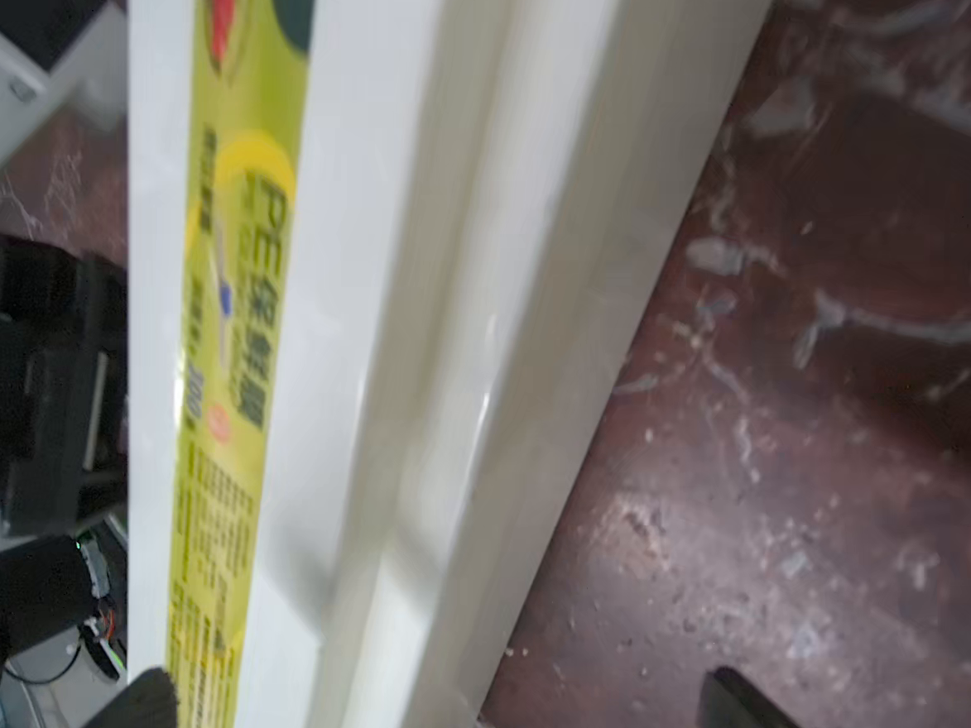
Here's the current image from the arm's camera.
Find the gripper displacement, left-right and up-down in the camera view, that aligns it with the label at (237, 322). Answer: Left by 1.4 in, up by 2.0 in
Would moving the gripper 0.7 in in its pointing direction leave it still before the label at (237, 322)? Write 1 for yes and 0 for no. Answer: 1
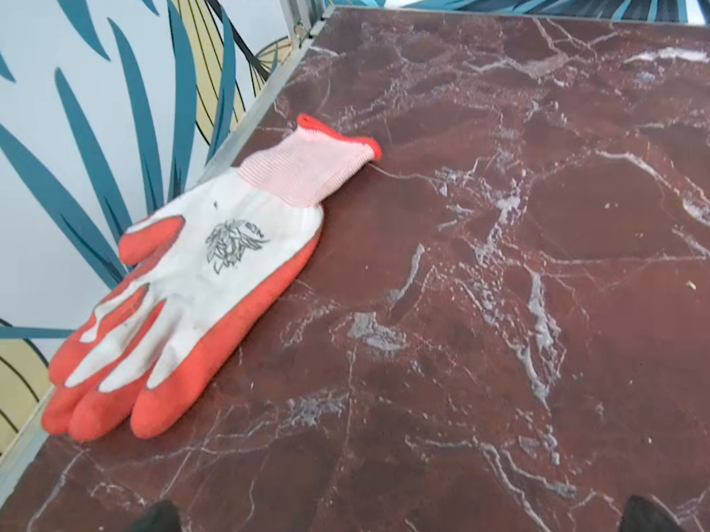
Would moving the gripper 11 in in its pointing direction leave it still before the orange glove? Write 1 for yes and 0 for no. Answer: 0
